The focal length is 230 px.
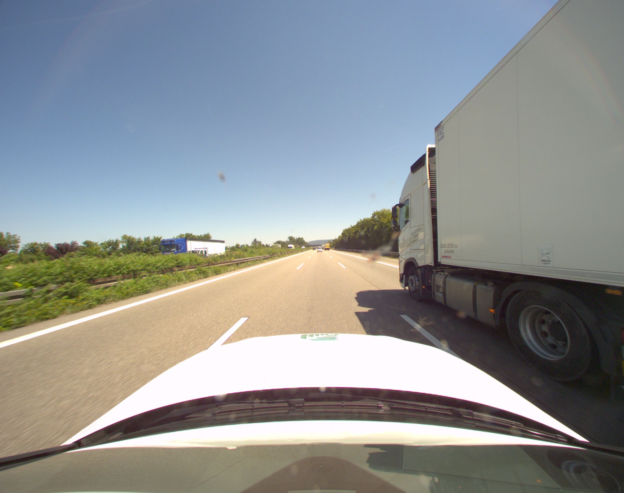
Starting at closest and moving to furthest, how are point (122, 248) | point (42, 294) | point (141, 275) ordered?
point (42, 294), point (141, 275), point (122, 248)

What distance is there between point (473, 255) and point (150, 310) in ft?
24.0

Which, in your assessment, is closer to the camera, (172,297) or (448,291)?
(448,291)

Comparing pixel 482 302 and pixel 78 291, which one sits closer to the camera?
pixel 482 302

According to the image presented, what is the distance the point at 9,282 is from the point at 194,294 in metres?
3.90

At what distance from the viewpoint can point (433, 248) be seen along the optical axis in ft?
17.2

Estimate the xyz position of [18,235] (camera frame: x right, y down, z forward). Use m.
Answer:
(-77.91, -2.41, 61.14)

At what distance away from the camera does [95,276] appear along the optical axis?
7.01m

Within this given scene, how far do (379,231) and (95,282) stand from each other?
43.8 metres

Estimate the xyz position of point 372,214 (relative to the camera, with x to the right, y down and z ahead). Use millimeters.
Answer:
(12300, -6777, 51611)

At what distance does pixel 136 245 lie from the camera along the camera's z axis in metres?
75.4

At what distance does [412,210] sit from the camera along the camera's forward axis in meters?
6.38

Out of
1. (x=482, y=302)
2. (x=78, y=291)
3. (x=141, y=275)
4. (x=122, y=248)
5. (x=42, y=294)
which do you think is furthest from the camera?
(x=122, y=248)

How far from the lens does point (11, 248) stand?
6179 centimetres

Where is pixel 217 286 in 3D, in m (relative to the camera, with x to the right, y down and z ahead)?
(-4.02, 1.68, 9.56)

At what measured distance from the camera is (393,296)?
23.1 feet

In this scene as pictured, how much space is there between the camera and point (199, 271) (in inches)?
488

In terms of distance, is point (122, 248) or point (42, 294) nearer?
point (42, 294)

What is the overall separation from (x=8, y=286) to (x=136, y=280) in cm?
317

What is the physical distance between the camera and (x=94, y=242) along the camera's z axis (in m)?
71.4

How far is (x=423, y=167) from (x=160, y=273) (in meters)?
10.5

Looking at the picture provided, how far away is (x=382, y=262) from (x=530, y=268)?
19318 millimetres

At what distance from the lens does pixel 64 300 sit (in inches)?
231
